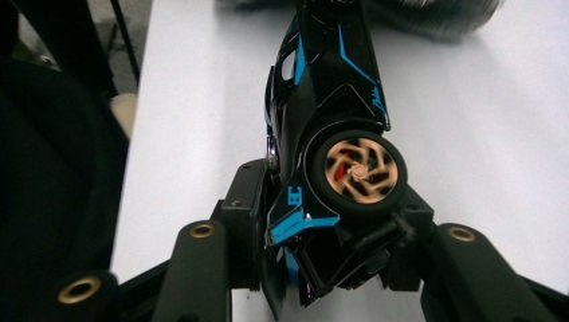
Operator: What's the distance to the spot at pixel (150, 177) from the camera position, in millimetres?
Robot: It's 140 mm away.
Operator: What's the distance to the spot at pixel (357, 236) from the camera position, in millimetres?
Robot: It's 65 mm away.
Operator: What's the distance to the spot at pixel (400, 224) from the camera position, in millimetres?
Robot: It's 66 mm away.
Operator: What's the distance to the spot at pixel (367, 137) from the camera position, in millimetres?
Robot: It's 65 mm away.
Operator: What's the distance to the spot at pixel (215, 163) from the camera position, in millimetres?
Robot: It's 143 mm away.
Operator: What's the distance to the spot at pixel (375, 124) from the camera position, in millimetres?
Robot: It's 70 mm away.
